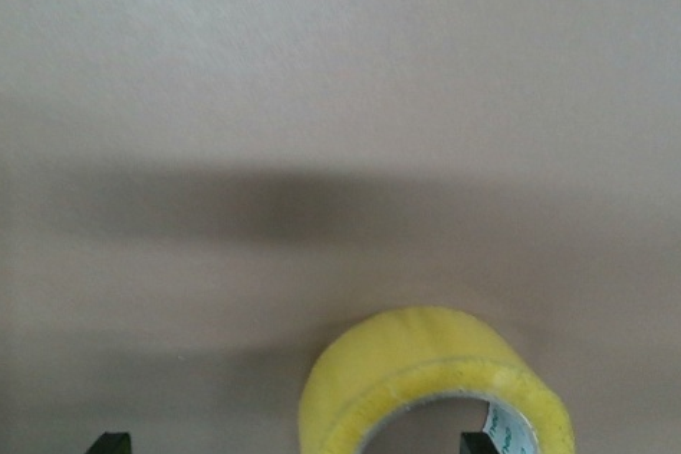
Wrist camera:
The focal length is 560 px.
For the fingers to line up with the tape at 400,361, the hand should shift 3.5 cm to the right.
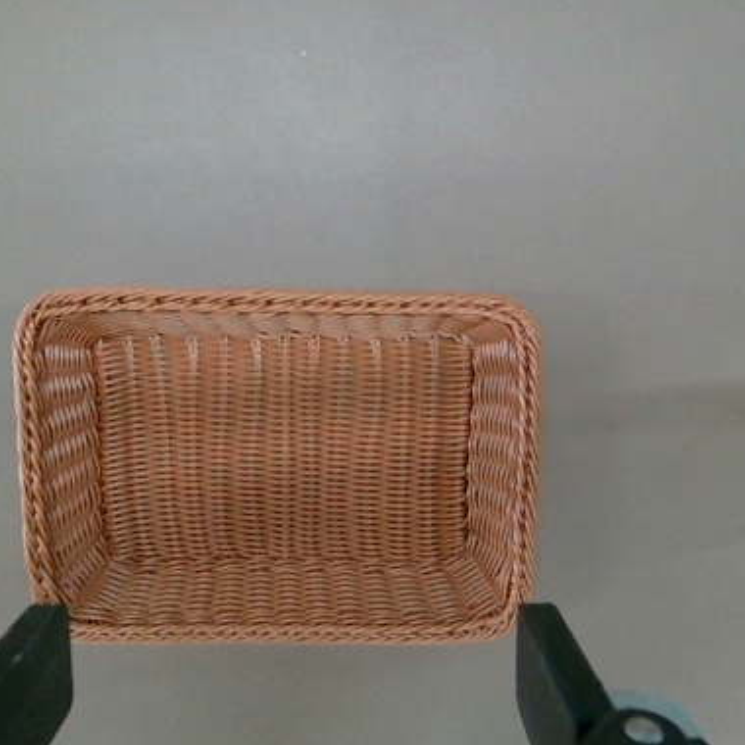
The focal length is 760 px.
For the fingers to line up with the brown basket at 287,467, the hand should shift 3.2 cm to the left.
